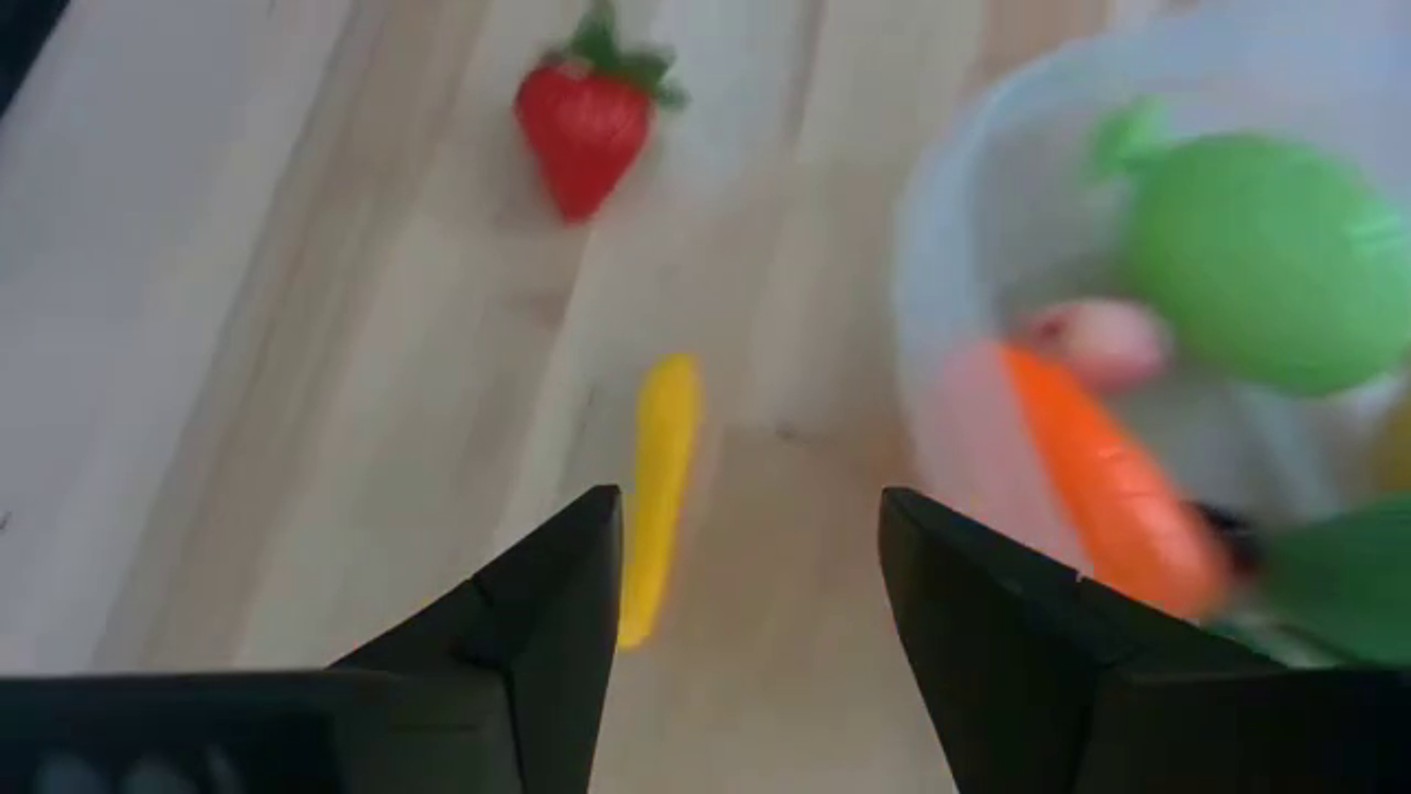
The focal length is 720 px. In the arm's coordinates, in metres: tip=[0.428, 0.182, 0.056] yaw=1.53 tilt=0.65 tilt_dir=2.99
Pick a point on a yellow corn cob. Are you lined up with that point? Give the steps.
Yellow corn cob: at (655, 499)
Spot straight below the gripper: (726, 546)
Gap right in the picture ≈ -0.016 m
Gap up in the picture ≈ 0.009 m
Picture right, in the arm's axes = (cos(yaw), sin(yaw)) = (cos(1.53), sin(1.53)) = (0.041, 0.999)
Picture up, in the arm's axes = (-sin(yaw), cos(yaw)) = (-0.999, 0.041)
Move = gap right · picture right + gap up · picture up = -0.016 · (0.041, 0.999) + 0.009 · (-0.999, 0.041) = (-0.010, -0.016) m
Target = tip + move = (0.428, 0.182) + (-0.010, -0.016) = (0.418, 0.166) m
Distance to move = √((-0.010)² + (-0.016)²) = 0.019 m
Lined up (within 0.02 m)? 0.019 < 0.02, so yes
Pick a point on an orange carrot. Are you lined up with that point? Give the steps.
Orange carrot: at (1116, 492)
Spot straight below the gripper: (726, 546)
Gap right in the picture ≈ 0.071 m
Gap up in the picture ≈ 0.007 m
Picture right, in the arm's axes = (cos(yaw), sin(yaw)) = (cos(1.53), sin(1.53)) = (0.041, 0.999)
Picture up, in the arm's axes = (-sin(yaw), cos(yaw)) = (-0.999, 0.041)
Move = gap right · picture right + gap up · picture up = 0.071 · (0.041, 0.999) + 0.007 · (-0.999, 0.041) = (-0.004, 0.071) m
Target = tip + move = (0.428, 0.182) + (-0.004, 0.071) = (0.424, 0.253) m
Distance to move = √((-0.004)² + 0.071²) = 0.071 m
Lined up (within 0.02 m)? 0.071 ≥ 0.02, so no
